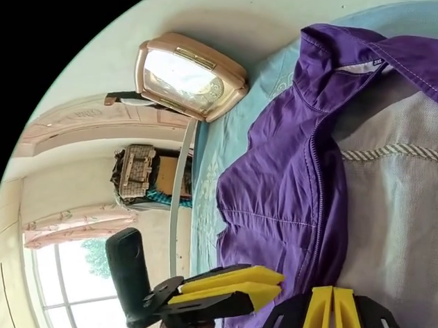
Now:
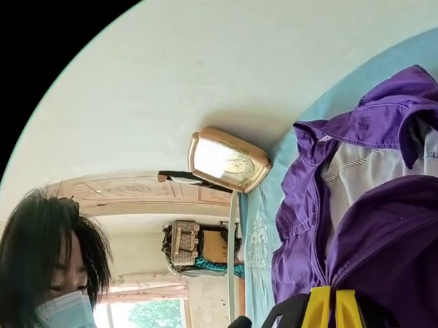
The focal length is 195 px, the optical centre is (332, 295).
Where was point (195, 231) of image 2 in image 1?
[149, 157]
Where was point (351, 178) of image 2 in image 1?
[410, 190]
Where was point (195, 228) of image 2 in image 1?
[150, 154]
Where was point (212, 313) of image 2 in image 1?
[162, 250]
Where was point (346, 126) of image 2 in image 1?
[432, 64]
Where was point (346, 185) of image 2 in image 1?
[390, 199]
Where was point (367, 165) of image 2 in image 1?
out of view
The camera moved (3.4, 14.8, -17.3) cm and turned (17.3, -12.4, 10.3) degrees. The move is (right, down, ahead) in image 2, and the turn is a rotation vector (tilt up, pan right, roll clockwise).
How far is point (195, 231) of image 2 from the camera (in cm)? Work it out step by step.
In image 1: (149, 157)
Lens distortion: too large to triangulate
Estimated depth ≈ 149.7 cm
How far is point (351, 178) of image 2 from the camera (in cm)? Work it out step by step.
In image 1: (410, 190)
Lens distortion: too large to triangulate
Estimated depth ≈ 28.9 cm
